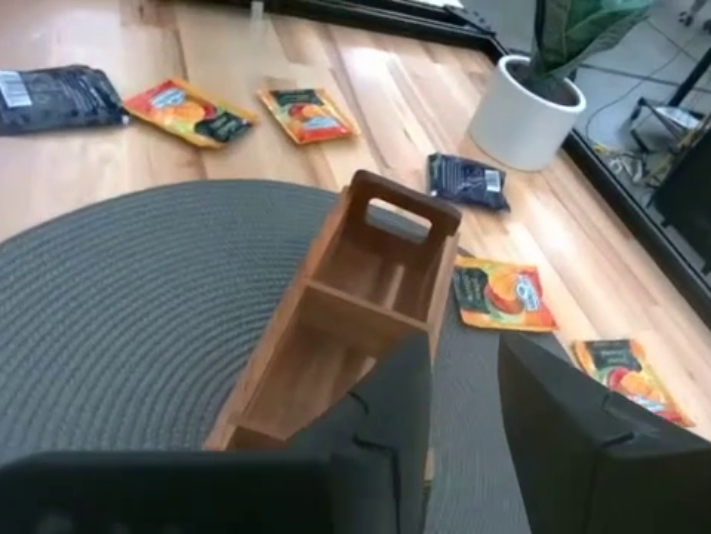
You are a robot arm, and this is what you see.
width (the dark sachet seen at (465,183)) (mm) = 68
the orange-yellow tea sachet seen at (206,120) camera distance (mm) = 361
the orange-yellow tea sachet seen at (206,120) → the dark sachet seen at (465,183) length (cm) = 21.3
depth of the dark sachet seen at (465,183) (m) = 0.422
